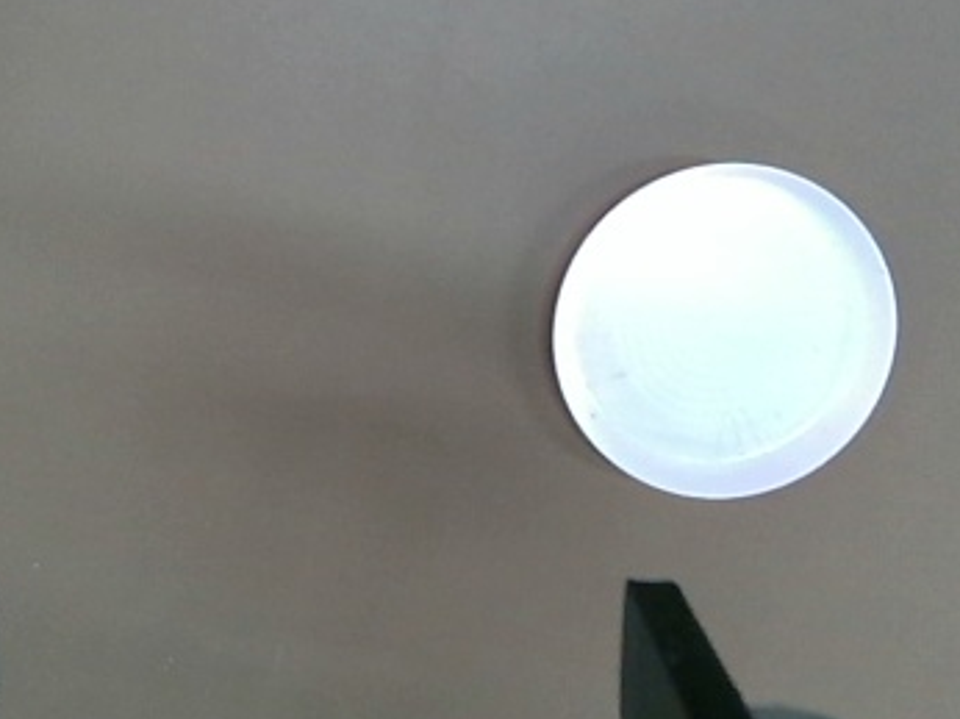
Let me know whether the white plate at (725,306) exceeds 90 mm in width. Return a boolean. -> True
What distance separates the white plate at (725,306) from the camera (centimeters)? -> I'd estimate 58.9 cm.
